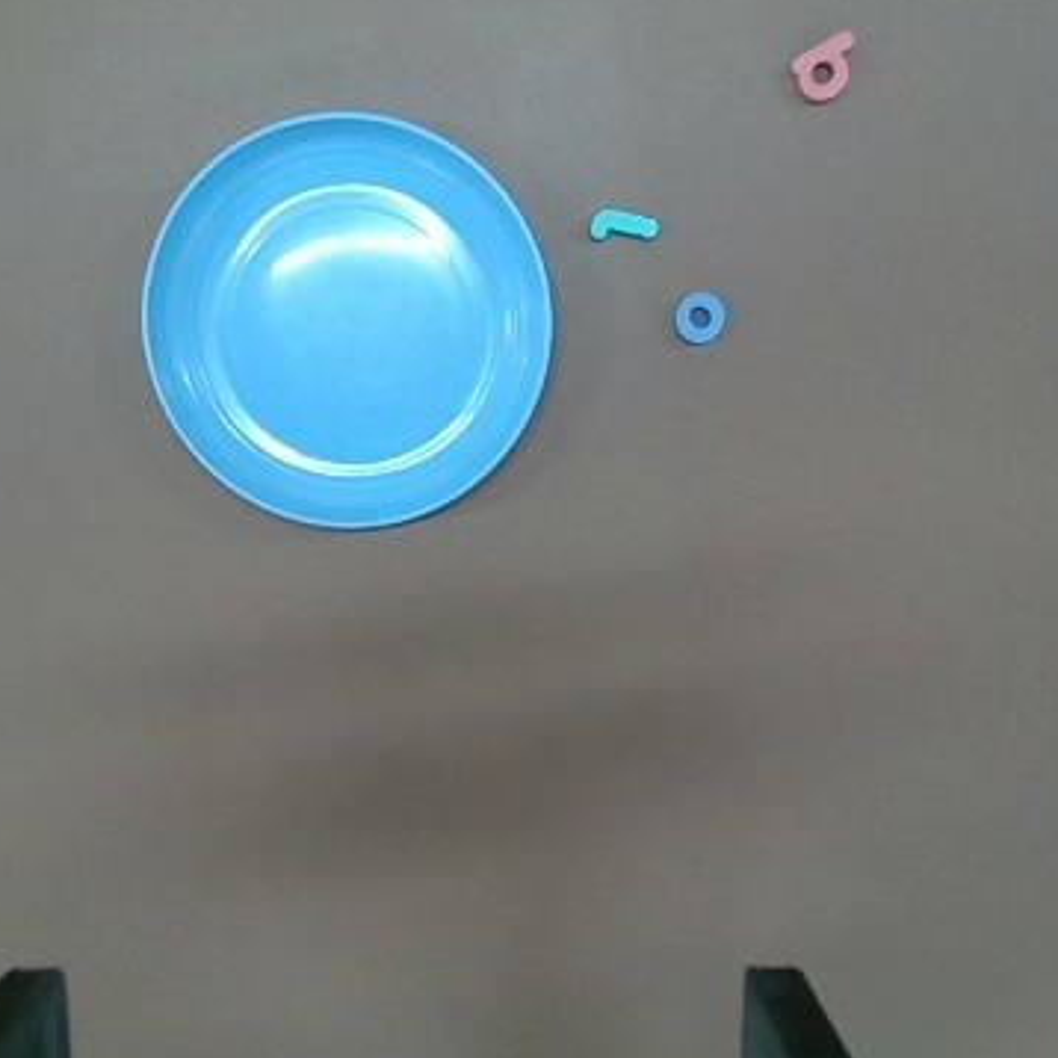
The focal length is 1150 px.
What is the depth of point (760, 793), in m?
0.63
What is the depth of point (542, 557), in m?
0.60
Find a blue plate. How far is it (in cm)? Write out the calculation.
Position in the image: (344, 282)
Edge pixels: (348, 113), (348, 527)
Apparent size = 527 − 113 = 414 px
Actual size ≈ 19.7 cm
Distance from the camera = focal length × actual size / apparent size = 1150 × 19.7 / 414 = 54.7 cm
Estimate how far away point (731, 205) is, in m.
0.57
